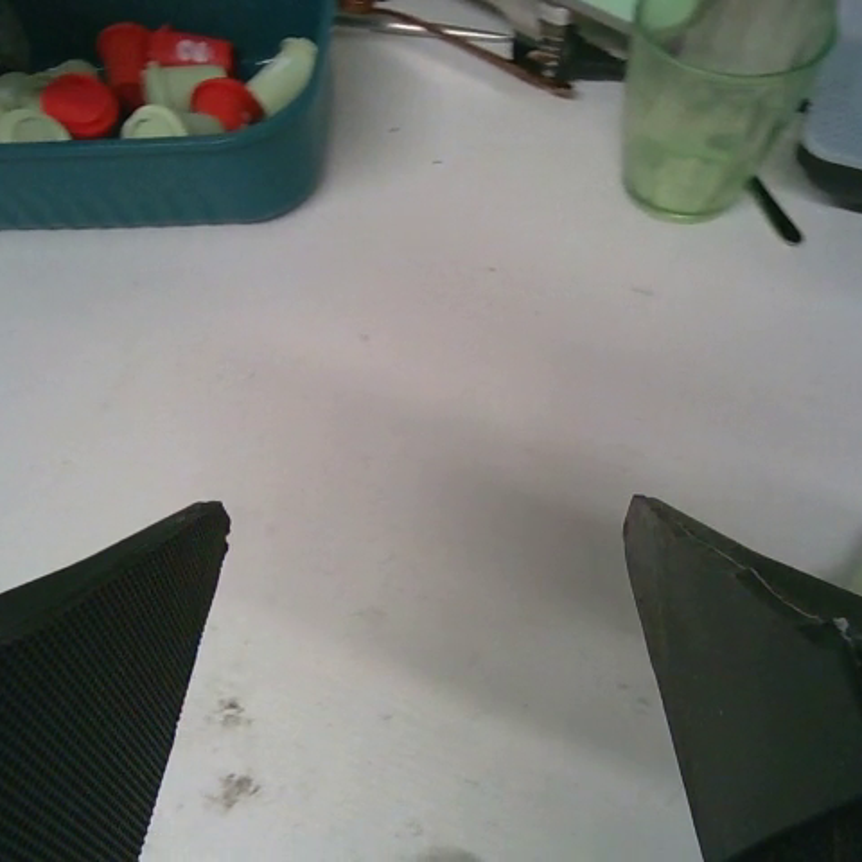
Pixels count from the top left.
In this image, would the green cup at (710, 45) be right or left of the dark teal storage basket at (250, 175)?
Right.
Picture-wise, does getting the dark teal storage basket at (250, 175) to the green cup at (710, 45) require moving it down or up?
Up.
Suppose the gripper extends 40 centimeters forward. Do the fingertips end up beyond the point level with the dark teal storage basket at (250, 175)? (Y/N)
Y.
